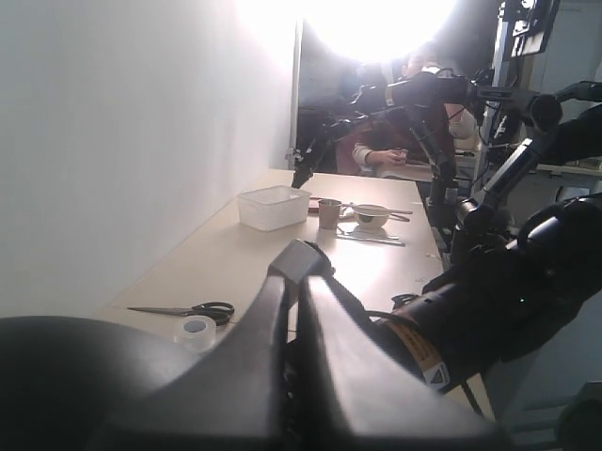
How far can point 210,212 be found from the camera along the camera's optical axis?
1.281 meters

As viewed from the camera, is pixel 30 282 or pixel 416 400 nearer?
pixel 416 400

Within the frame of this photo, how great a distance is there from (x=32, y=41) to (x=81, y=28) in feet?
0.330

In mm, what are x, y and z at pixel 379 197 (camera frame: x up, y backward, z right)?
(22, -1469, 256)

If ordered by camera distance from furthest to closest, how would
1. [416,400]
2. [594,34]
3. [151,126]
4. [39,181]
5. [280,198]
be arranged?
[594,34], [280,198], [151,126], [39,181], [416,400]

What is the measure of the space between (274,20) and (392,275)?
3.712 feet

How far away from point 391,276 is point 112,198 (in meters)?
0.562

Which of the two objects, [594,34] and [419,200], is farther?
[594,34]

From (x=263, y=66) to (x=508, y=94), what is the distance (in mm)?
934

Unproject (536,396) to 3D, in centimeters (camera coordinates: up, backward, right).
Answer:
(-45.6, -110.9, 56.3)

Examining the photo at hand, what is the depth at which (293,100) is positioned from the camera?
7.290 feet

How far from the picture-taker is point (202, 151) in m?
1.194

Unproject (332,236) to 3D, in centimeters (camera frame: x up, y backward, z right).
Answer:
(-7.9, -114.4, 8.3)

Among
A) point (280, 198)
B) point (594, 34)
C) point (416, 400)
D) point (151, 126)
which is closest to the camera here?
point (416, 400)

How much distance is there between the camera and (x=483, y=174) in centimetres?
123.3

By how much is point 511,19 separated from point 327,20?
1056mm

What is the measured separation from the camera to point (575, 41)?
347.9 cm

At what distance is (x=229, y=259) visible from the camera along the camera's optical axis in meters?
0.979

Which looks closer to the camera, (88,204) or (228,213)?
(88,204)

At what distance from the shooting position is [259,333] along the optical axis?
0.280 feet

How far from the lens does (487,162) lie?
122.6 centimetres

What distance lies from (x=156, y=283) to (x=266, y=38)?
1.065 meters

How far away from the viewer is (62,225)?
0.690m
